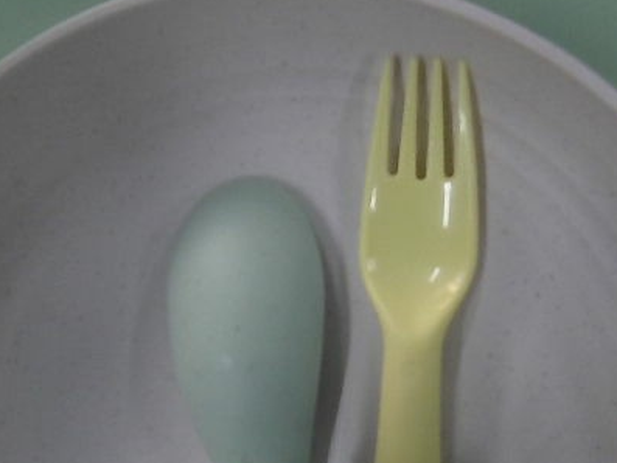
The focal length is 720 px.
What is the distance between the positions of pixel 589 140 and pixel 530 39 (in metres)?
0.022

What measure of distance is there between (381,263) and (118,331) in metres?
0.063

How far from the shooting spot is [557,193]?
0.484 feet

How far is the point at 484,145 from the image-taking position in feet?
0.500

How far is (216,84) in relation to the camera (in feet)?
0.519

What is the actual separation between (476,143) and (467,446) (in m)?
0.067

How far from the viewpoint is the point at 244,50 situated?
0.503 ft

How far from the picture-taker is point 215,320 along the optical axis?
0.155 metres

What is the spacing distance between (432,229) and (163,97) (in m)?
0.064

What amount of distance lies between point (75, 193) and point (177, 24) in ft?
0.146

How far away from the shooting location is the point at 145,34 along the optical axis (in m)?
0.151

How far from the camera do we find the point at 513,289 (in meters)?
0.154

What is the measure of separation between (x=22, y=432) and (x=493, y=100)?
5.09 inches

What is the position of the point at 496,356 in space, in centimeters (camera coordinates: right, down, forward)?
(4.1, 2.8, 15.5)

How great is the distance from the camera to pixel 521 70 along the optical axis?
13.9 centimetres

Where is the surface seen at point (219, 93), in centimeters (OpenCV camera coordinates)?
(-1.9, -2.9, 15.9)

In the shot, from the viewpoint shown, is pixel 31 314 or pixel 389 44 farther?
pixel 31 314

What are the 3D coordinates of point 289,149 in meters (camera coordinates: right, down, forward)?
(-0.004, -0.018, 0.162)

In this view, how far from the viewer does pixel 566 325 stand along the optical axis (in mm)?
151
